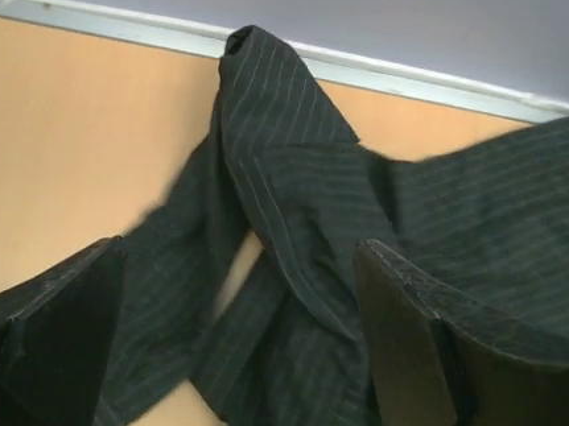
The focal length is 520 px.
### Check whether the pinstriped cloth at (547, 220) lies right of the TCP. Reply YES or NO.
YES

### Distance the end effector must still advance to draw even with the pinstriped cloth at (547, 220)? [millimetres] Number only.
208

